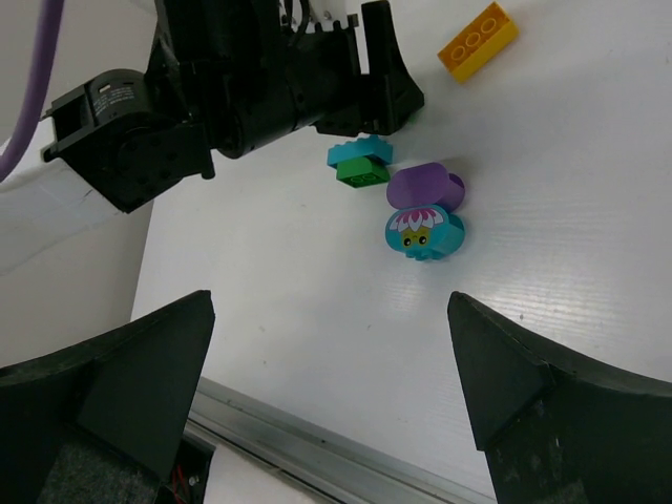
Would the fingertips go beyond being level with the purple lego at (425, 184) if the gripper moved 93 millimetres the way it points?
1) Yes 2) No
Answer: 2
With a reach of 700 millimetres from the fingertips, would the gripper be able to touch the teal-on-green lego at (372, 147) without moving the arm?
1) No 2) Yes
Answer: 2
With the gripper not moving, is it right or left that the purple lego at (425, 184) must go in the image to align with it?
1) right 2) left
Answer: 2
